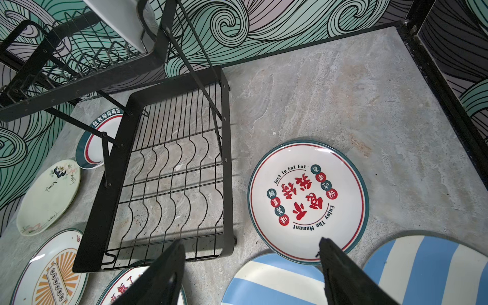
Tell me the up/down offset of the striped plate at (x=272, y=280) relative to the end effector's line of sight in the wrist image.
21.0 centimeters down.
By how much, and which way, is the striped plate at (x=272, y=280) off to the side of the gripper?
3.6 centimeters to the right.
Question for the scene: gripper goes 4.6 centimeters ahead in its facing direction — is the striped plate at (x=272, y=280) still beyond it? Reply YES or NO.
YES.
